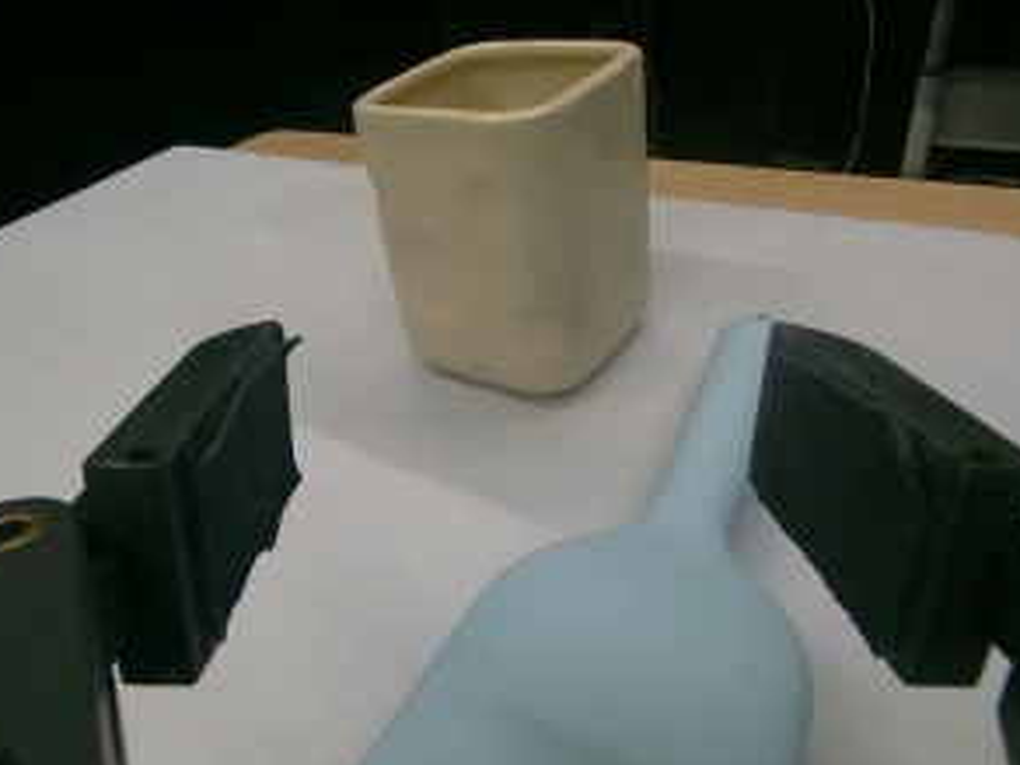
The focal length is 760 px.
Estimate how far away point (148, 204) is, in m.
0.53
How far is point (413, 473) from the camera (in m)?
0.26
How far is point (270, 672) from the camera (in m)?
0.20
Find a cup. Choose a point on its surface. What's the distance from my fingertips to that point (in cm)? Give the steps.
Where the fingertips would meet: at (522, 414), depth ≈ 11.2 cm
Cup: at (497, 130), depth ≈ 21.6 cm
Forward = object depth − fingertip depth = 21.6 − 11.2 = 10.4 cm
Right of the fingertips ≈ 0.1 cm
Down from the fingertips ≈ -7.3 cm
Distance = √(forward² + right² + down²) = √(10.4² + 0.1² + (-7.3)²) = 12.7 cm
